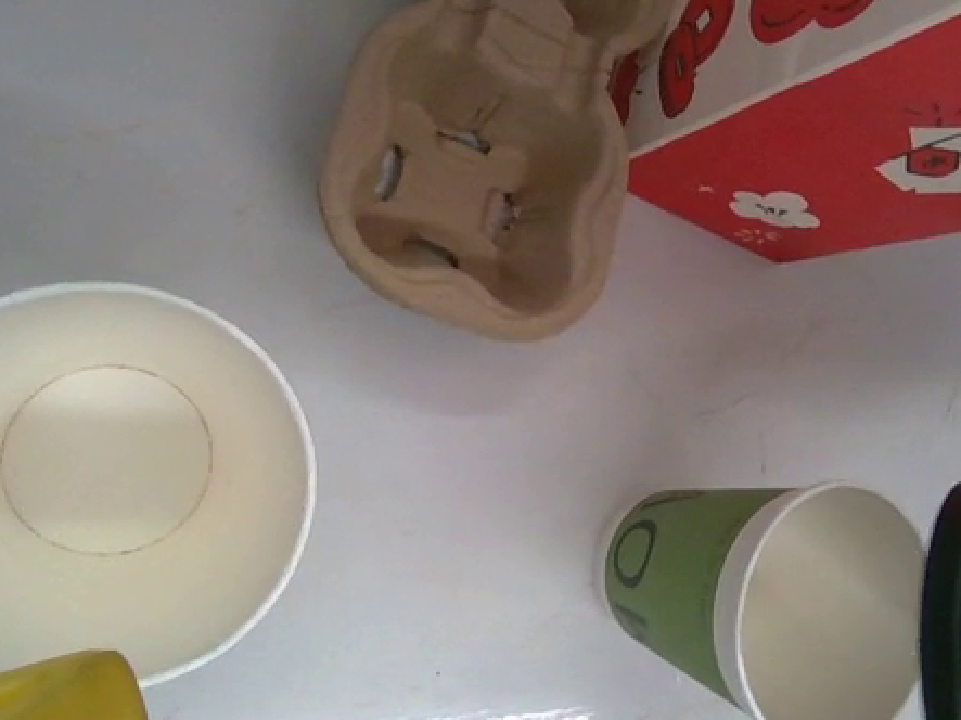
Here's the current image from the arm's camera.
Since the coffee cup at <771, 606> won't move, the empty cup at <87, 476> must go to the right in the image to meet it.
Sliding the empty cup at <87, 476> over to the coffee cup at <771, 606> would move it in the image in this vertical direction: down.
